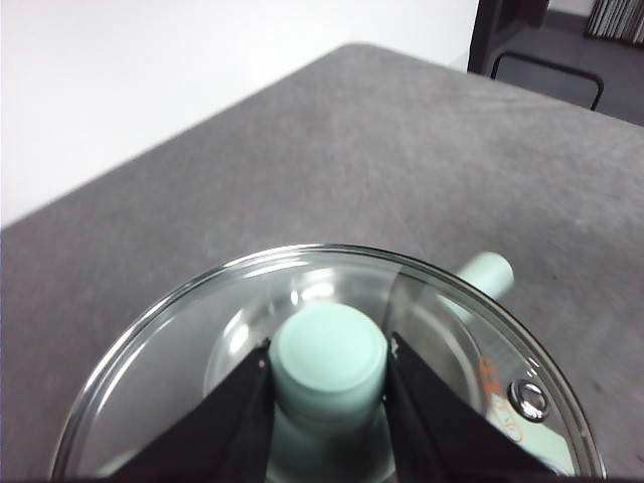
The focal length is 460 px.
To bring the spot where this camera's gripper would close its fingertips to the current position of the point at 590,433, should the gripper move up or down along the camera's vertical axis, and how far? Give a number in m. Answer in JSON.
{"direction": "down", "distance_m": 0.027}

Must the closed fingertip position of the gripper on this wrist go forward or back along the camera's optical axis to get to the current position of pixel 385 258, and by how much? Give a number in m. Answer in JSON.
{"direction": "forward", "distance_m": 0.061}

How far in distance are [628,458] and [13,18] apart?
2.192 feet

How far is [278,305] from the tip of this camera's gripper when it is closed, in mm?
55

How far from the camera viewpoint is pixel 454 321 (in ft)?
0.547

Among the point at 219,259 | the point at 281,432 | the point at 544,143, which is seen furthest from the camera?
the point at 544,143

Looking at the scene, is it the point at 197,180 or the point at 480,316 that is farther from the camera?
the point at 197,180

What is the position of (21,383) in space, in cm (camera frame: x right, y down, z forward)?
(-26.5, 12.2, 39.5)

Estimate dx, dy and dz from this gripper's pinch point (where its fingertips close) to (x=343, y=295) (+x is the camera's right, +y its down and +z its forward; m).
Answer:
(0.004, -0.009, 0.053)

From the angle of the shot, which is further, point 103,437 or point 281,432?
point 103,437

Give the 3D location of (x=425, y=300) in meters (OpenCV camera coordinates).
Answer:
(0.036, 0.022, 0.172)

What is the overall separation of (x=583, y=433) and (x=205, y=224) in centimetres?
46.4

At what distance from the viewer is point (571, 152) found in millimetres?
648

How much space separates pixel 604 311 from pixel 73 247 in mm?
562

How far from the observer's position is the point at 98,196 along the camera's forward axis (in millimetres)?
570

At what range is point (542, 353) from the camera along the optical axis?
15.5 centimetres

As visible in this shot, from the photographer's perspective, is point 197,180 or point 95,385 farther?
point 197,180

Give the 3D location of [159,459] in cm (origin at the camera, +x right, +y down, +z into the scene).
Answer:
(-2.6, 3.4, 7.1)

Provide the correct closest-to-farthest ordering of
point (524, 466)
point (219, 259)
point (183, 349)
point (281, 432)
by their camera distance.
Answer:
point (524, 466), point (281, 432), point (183, 349), point (219, 259)

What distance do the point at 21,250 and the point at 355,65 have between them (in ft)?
1.981

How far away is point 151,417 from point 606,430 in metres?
0.375

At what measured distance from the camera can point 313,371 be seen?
98 millimetres

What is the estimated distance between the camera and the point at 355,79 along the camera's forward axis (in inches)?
31.29

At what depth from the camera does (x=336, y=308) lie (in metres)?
0.114

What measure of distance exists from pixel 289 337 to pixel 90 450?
80 mm

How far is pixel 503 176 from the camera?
1.993 feet

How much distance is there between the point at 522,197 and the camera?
1.896 feet
